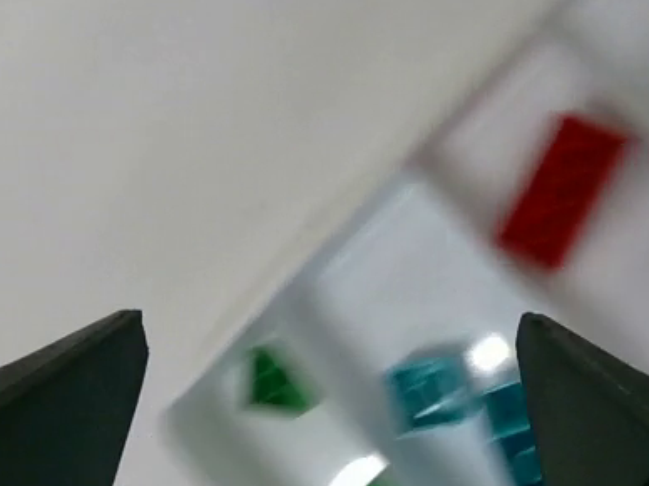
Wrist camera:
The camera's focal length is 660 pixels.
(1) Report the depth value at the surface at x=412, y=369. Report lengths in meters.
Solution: Roughly 0.300 m from the viewpoint.
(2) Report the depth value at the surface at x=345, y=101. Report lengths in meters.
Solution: Roughly 0.345 m from the viewpoint.
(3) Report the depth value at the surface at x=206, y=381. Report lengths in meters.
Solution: Roughly 0.352 m from the viewpoint.
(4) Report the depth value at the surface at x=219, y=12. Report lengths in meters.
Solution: Roughly 0.380 m from the viewpoint.
